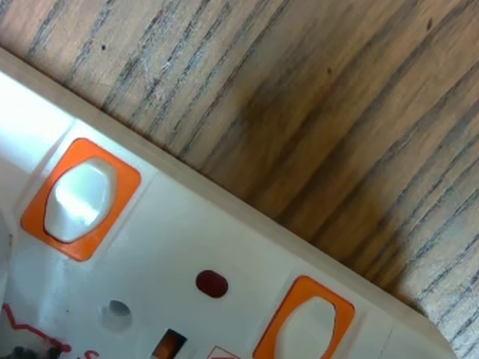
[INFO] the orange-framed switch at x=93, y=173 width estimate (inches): 0.6
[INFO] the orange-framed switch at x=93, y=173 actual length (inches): 0.9
